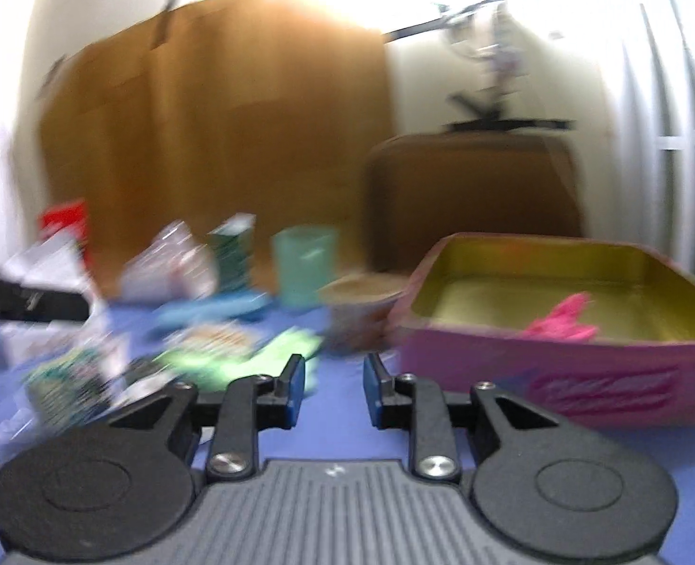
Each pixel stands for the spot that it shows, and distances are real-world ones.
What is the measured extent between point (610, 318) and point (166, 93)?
2.500 feet

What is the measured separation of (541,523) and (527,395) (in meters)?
0.180

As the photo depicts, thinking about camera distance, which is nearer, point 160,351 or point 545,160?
point 160,351

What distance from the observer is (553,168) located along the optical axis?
1.551 feet

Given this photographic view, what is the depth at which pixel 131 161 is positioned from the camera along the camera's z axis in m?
0.550

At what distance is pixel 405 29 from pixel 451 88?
0.407ft

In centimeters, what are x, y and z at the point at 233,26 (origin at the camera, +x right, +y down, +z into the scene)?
(-19.0, -44.0, 46.6)

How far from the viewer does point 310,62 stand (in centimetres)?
48.4

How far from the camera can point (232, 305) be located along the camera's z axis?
1.359 ft

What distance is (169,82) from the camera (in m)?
0.501

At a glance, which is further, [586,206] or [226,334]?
[586,206]

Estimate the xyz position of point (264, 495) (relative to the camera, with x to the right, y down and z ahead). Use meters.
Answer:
(-0.013, 0.035, 0.049)

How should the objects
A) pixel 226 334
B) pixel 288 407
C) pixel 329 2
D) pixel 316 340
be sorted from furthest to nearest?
1. pixel 329 2
2. pixel 316 340
3. pixel 226 334
4. pixel 288 407

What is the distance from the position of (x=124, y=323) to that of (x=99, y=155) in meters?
0.368

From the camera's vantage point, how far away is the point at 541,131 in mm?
482

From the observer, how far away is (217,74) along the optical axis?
1.628 feet

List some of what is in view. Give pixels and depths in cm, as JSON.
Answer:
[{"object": "pink fuzzy sock", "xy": [561, 323], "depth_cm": 23.6}, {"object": "pink tin", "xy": [554, 377], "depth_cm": 18.3}]

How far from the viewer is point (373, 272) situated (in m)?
0.556
